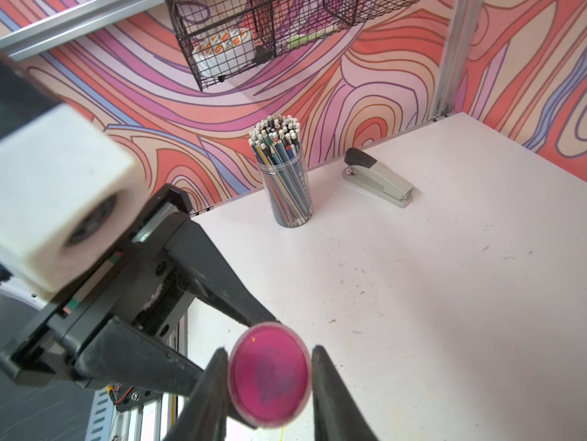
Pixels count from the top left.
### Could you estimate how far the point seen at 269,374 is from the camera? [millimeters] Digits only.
92

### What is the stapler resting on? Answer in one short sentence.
The stapler is resting on a white tabletop.

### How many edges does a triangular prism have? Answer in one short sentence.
A triangular prism has nine edges.

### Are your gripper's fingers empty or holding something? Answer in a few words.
Holding something

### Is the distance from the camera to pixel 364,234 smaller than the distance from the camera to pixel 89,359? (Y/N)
N.

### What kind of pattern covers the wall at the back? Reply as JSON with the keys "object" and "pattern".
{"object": "wall", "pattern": "colourful wavy swirls"}

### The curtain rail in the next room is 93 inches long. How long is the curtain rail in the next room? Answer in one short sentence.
The curtain rail in the next room is 93 inches long.

